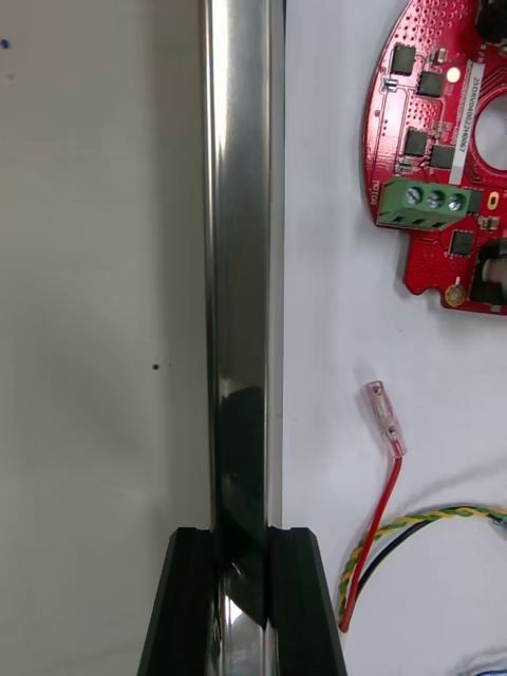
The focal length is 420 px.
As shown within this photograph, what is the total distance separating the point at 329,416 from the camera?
0.419ft

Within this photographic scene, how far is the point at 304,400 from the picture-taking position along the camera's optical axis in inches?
4.91

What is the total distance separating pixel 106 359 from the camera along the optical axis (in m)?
0.11

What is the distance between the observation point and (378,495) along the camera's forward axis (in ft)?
0.45

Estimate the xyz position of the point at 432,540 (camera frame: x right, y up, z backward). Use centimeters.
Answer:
(6.7, -7.2, -14.7)

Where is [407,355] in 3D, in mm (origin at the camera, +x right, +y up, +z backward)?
(50, -5, -128)

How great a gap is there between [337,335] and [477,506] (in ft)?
0.28

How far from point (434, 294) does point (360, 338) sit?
2.6 cm

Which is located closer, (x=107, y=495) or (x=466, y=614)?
(x=107, y=495)

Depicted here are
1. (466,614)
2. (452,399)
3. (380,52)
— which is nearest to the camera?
(380,52)

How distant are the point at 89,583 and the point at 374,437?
99 millimetres

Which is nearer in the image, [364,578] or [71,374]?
[71,374]

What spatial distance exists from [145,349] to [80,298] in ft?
0.07

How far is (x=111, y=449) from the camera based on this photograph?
0.12m

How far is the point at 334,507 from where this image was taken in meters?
0.14

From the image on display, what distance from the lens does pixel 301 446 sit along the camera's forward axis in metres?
0.13

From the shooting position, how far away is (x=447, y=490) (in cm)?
14.4

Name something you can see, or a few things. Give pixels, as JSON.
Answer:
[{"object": "board", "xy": [444, 158]}]
